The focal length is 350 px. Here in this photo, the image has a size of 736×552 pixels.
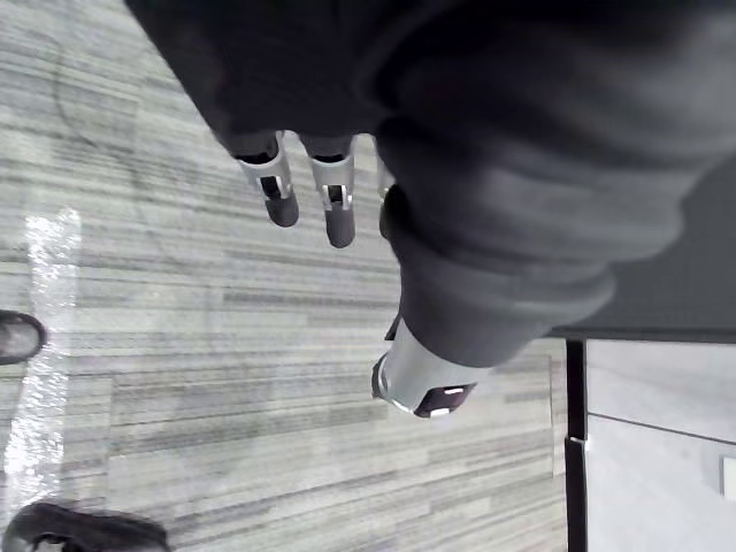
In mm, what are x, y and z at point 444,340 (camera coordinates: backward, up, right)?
(-101, -15, 19)

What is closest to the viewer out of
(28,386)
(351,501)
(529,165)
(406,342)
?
(529,165)

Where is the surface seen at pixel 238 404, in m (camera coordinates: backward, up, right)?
(-0.543, -0.179, -0.216)

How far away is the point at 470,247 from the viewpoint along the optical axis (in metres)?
0.071

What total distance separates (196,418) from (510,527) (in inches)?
30.33

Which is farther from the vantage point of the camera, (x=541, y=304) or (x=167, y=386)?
(x=167, y=386)

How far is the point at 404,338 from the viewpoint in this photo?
115 millimetres

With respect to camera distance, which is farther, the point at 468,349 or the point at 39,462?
the point at 39,462

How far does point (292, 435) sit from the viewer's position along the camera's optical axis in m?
0.582

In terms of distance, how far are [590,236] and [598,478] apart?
1141 mm

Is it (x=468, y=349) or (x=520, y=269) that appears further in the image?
(x=468, y=349)

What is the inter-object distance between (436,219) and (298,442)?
603 mm

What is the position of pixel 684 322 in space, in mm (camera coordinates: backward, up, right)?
(-406, -39, 360)

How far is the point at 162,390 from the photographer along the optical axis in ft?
1.630

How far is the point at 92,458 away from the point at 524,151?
0.615 m

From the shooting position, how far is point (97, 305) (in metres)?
0.465

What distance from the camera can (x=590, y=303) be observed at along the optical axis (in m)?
0.078

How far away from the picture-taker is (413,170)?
0.065m

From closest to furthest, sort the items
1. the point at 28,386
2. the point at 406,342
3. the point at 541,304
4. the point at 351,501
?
1. the point at 541,304
2. the point at 406,342
3. the point at 28,386
4. the point at 351,501

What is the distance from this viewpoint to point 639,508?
0.836 meters

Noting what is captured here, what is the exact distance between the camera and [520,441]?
87.1cm

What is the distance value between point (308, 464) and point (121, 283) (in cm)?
40.2

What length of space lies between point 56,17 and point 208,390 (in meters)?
0.548
